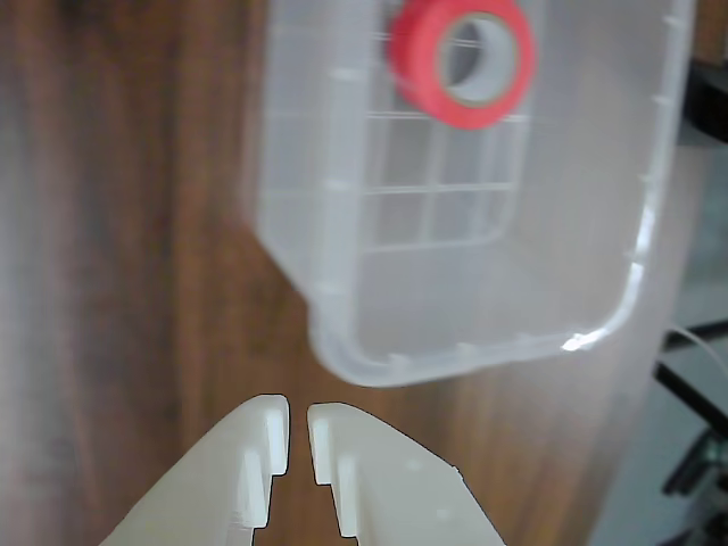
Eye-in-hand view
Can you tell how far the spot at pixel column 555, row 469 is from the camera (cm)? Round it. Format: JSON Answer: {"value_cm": 41}
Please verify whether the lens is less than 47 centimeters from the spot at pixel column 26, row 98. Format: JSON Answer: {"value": true}
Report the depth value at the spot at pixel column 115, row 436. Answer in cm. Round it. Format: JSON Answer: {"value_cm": 28}
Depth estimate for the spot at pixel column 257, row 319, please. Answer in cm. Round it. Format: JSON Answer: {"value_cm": 28}
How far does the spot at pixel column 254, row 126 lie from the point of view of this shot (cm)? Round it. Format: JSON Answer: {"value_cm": 24}
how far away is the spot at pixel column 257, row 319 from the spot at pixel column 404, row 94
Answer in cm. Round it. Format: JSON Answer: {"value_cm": 14}
